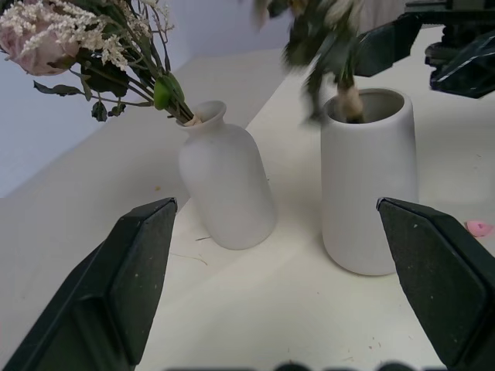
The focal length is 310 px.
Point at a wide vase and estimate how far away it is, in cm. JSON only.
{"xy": [365, 185], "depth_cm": 20.2}
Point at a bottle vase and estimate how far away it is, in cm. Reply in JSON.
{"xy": [225, 185], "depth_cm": 26.5}
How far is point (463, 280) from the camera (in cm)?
6.3
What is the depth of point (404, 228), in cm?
8.6
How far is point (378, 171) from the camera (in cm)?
19.5
